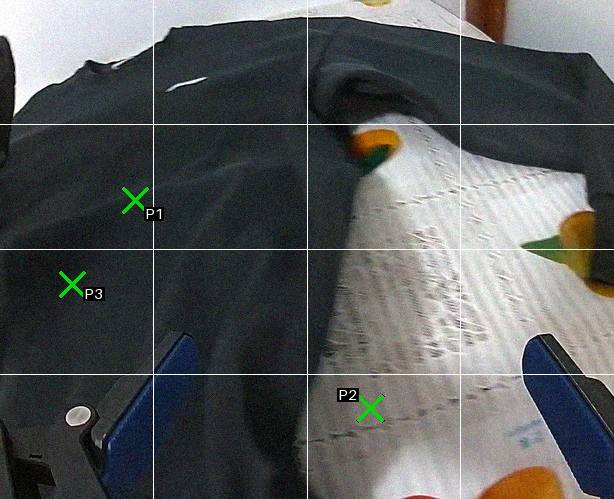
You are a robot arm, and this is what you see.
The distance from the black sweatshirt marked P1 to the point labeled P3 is 0.071 m.
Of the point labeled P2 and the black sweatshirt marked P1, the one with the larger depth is the black sweatshirt marked P1.
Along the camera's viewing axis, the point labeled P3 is 0.212 m out.
